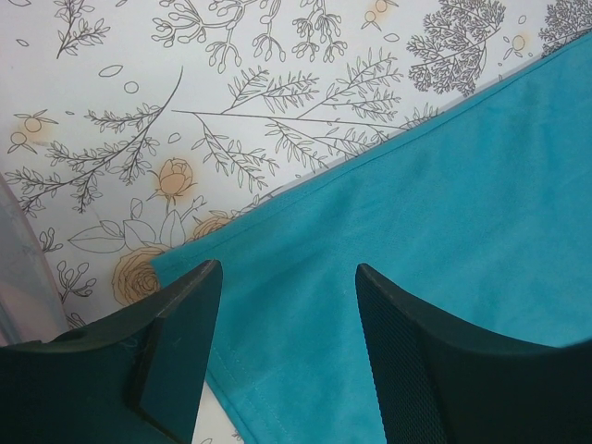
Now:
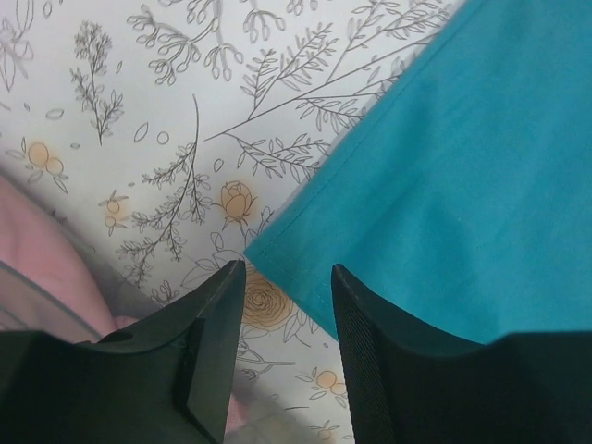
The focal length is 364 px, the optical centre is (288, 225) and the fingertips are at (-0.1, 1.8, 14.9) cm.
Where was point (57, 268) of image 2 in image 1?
out of view
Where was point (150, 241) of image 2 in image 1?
[57, 180]
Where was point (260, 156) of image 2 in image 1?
[217, 149]
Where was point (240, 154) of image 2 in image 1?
[200, 138]
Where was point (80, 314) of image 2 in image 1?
out of view
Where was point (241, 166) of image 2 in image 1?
[196, 149]
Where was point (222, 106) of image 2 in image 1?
[203, 90]
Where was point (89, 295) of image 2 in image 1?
out of view
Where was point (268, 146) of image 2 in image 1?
[228, 144]
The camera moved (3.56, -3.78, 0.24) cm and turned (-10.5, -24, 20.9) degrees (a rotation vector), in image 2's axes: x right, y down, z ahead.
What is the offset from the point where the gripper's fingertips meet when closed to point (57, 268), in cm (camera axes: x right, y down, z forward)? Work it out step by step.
Match in image 1: out of view, so can't triangulate
Estimated depth ≈ 18.9 cm
Right of the camera = (x - centre x) · depth / focal length = (57 - 288) · 18.9 / 364 = -12.0 cm
Down from the camera = (y - centre y) · depth / focal length = (268 - 225) · 18.9 / 364 = 2.2 cm
Offset = (right, down, depth) - fingertips = (-12.0, 2.2, 18.9) - (-0.1, 1.8, 14.9) = (-11.9, 0.4, 4.0) cm
Between the fingers? no
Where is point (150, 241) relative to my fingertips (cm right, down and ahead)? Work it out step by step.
Match in image 1: (57, 180)
Lens distortion: small
Corrected for the turn = (57, 180) rotated by (10.5, 24, -20.9) degrees = (218, 173)
Disparity in x = 218 - 150 = 68 px
Pixels from centre = 218 - 288 = -70 px
Depth = (focal length · move right - pixels from centre · move ahead) / disparity = (364 · 3.56 - (-70) · 0.24) / 68 = (1295.84 - (-16.8)) / 68 = 1312.64 / 68 = 19.3 cm
Right of the camera = (x - centre x) · depth / focal length = (150 - 288) · 19.3 / 364 = -7.3 cm
Down from the camera = (y - centre y) · depth / focal length = (241 - 225) · 19.3 / 364 = 0.8 cm
Offset = (right, down, depth) - fingertips = (-7.3, 0.8, 19.3) - (-0.1, 1.8, 14.9) = (-7.2, -1.0, 4.4) cm
Between the fingers? no
